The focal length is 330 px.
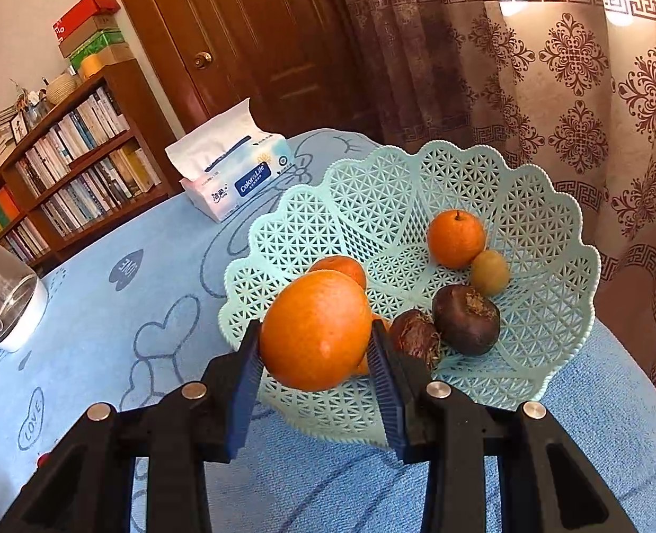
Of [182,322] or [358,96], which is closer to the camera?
[182,322]

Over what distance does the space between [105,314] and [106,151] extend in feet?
3.38

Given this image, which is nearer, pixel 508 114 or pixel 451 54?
pixel 508 114

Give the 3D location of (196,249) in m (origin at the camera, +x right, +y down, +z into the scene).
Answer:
(-0.145, -0.017, 0.338)

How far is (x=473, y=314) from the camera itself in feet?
0.51

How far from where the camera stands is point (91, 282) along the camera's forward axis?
1.233 ft

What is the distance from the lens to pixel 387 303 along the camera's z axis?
0.21m

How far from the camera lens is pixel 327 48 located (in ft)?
3.41

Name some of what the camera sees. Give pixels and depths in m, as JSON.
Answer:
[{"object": "basket", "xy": [529, 229], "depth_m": 0.183}, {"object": "orange", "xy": [315, 330], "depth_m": 0.100}]

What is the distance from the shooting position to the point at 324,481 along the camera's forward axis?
0.474 ft

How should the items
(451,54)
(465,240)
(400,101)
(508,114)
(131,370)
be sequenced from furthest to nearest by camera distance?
(400,101), (451,54), (508,114), (131,370), (465,240)

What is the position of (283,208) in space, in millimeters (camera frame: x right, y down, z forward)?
(-34, -43, 240)

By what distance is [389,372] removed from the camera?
8.9 centimetres

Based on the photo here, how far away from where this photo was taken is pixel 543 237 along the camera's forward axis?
6.66 inches

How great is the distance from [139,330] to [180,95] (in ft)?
3.90

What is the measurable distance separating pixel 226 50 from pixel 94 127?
61.2 centimetres

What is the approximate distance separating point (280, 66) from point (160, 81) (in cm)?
49.9

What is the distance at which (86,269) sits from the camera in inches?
16.06
